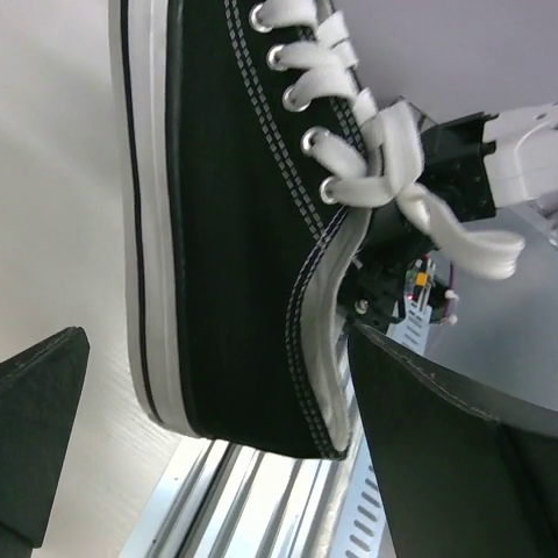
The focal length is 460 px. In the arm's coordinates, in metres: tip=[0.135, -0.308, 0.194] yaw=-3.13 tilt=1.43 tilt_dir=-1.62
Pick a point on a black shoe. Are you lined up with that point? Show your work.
Black shoe: at (242, 252)
Going straight down, the gripper lands at: (190, 363)
Gap right in the picture ≈ 0.008 m
Gap up in the picture ≈ 0.032 m
Picture right, in the arm's axes = (cos(yaw), sin(yaw)) = (cos(-3.13), sin(-3.13)) = (-1.000, -0.012)
Picture up, in the arm's axes = (-sin(yaw), cos(yaw)) = (0.012, -1.000)
Move = gap right · picture right + gap up · picture up = 0.008 · (-1.000, -0.012) + 0.032 · (0.012, -1.000) = (-0.008, -0.032) m
New position = tip + move = (0.135, -0.308) + (-0.008, -0.032) = (0.127, -0.340) m
Distance to move = √((-0.008)² + (-0.032)²) = 0.033 m
Lined up (within 0.02 m)? 0.033 ≥ 0.02, so no
